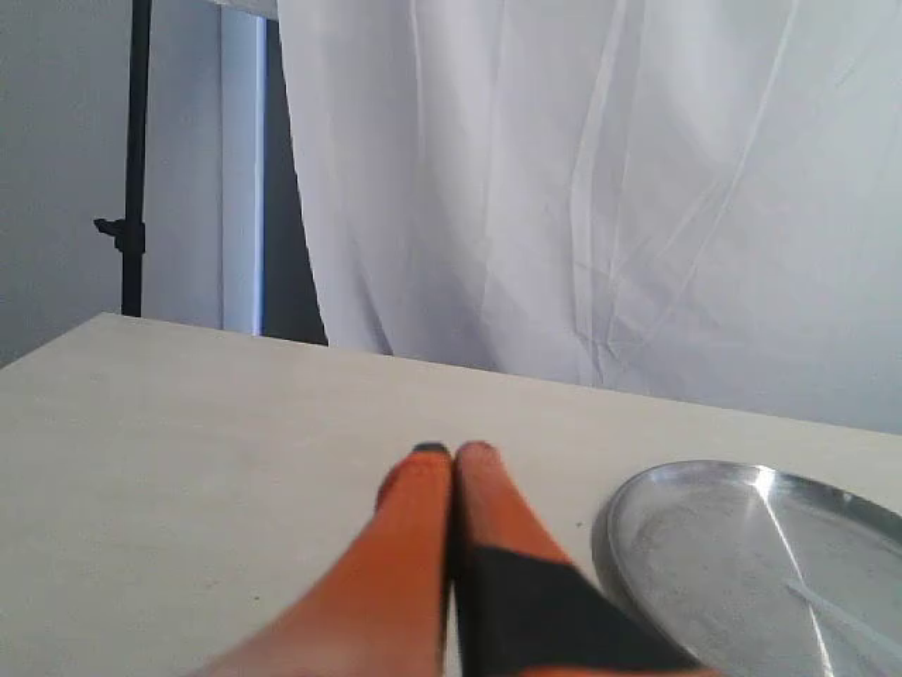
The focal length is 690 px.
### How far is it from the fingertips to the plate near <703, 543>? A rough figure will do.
0.38 m

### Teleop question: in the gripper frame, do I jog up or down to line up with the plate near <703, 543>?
down

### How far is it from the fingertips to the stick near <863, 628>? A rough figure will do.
0.39 m

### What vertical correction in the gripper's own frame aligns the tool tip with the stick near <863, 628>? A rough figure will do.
down 0.24 m

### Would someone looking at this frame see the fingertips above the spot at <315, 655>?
yes

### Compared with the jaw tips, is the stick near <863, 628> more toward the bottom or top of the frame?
bottom

